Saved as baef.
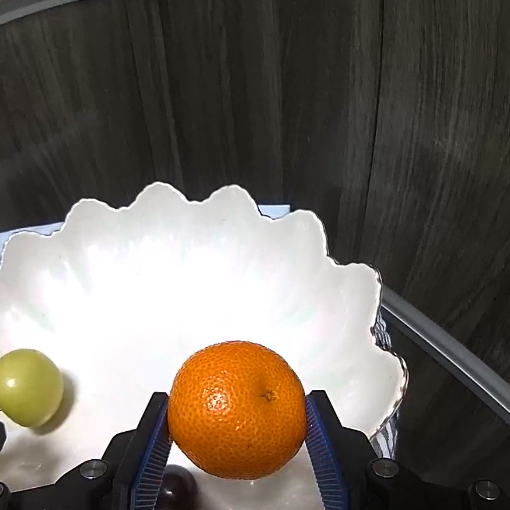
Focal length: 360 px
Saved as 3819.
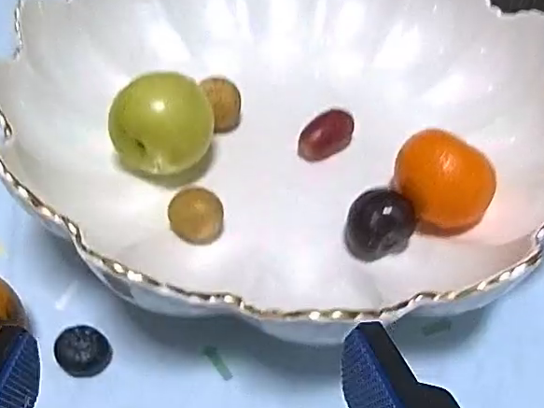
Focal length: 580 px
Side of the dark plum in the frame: right.
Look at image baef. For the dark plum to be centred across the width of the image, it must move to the right.
